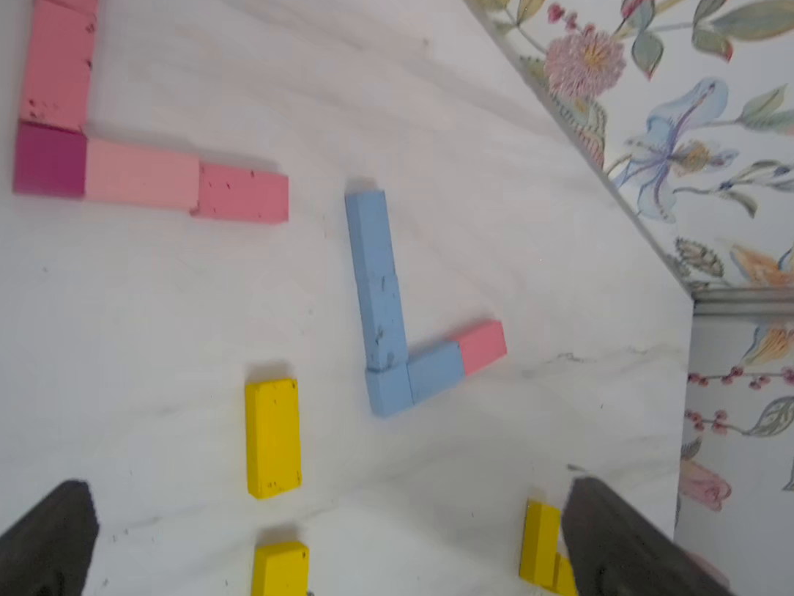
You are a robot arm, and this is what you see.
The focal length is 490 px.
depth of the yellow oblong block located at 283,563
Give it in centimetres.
Approx. 28.5 centimetres
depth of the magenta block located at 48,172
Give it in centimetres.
Approx. 23.7 centimetres
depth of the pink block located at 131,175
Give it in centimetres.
Approx. 26.0 centimetres
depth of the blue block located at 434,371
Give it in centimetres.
Approx. 37.7 centimetres
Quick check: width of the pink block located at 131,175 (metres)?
Approx. 0.029 metres
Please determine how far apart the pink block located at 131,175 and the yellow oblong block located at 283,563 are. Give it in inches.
Approx. 8.8 inches
